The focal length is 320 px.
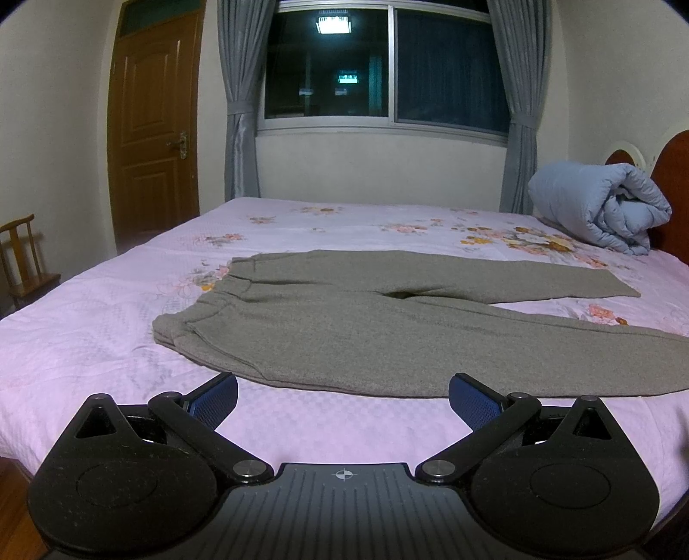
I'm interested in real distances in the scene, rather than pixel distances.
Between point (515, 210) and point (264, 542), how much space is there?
2.047 m

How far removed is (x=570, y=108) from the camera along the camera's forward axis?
4.840 ft

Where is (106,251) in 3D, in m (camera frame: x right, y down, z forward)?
(-1.919, -0.375, 1.999)

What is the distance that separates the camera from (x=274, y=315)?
320 mm

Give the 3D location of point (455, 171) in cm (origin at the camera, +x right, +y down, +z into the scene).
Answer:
(63.9, -76.1, 173.5)

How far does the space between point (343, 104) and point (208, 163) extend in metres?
0.919

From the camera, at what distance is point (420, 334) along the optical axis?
0.287 metres

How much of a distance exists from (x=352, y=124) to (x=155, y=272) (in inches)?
64.26

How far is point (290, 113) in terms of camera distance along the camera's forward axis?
5.726 feet

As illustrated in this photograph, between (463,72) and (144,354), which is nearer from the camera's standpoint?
(144,354)

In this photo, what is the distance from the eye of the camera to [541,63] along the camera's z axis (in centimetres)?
129.9

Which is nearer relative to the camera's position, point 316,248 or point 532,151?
point 316,248

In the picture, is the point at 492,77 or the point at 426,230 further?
the point at 492,77

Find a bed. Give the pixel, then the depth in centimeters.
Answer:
(86, 344), 25.1 centimeters

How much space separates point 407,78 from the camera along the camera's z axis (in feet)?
5.313

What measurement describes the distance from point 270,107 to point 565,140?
1.919 m

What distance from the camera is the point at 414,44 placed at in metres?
1.520

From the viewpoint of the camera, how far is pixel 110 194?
1878 millimetres
